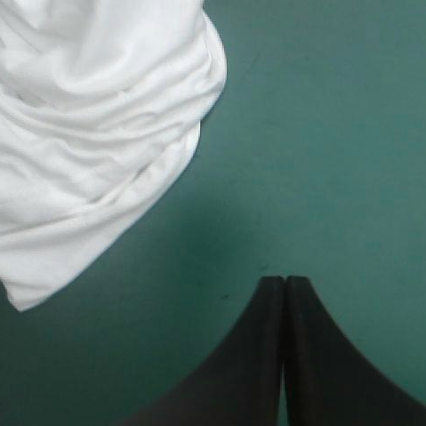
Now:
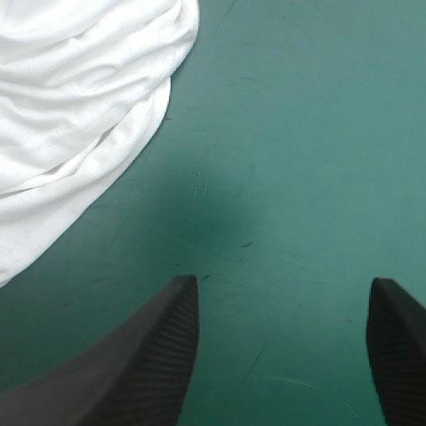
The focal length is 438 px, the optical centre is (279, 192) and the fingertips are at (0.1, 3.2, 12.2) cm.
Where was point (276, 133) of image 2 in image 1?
[291, 169]
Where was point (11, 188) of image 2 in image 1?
[59, 215]
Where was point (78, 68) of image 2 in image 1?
[124, 115]
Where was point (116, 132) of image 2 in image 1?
[151, 168]
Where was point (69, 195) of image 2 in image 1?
[108, 221]
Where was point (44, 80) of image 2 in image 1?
[96, 125]
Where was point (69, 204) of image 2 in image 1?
[107, 229]
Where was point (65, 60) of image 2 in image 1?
[114, 108]
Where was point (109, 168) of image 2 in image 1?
[143, 199]
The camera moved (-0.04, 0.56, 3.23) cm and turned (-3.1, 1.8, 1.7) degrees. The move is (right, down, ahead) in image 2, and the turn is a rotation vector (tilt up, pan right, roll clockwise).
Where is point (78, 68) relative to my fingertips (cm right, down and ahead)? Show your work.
Same point in image 1: (124, 115)
Lens distortion: small
Corrected for the turn = (124, 115) rotated by (3.1, -1.8, -1.7) degrees = (104, 94)
Shift in x = 104 − 78 = 26 px
Pixels from centre = 104 − 279 = -175 px
Depth = (focal length × move right − pixels from centre × move ahead) / shift = (438 × (-0.04) − (-175) × 3.23) / 26 = (-17.52 − (-565.25)) / 26 = 547.73 / 26 = 21.1 cm
Right of the camera ≈ -9.5 cm
Down from the camera ≈ -5.9 cm
From the fingertips = (right, down, depth) − fingertips = (-9.5, -5.9, 21.1) − (0.1, 3.2, 12.2) = (-9.6, -9.1, 8.9) cm
Between the fingers? no
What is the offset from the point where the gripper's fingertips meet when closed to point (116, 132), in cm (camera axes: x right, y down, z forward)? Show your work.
Same point in image 1: (151, 168)
Lens distortion: small
Corrected for the turn = (151, 168) rotated by (3.1, -1.8, -1.7) degrees = (134, 148)
Shift in x = 134 − 116 = 18 px
Pixels from centre = 134 − 279 = -145 px
Depth = (focal length × move right − pixels from centre × move ahead) / shift = (438 × (-0.04) − (-145) × 3.23) / 18 = (-17.52 − (-468.35)) / 18 = 450.83 / 18 = 25.0 cm
Right of the camera = (x − centre x) × depth / focal length = (116 − 279) × 25.0 / 438 = -9.3 cm
Down from the camera = (y − centre y) × depth / focal length = (132 − 192) × 25.0 / 438 = -3.4 cm
From the fingertips = (right, down, depth) − fingertips = (-9.3, -3.4, 25.0) − (0.1, 3.2, 12.2) = (-9.4, -6.6, 12.8) cm
Between the fingers? no
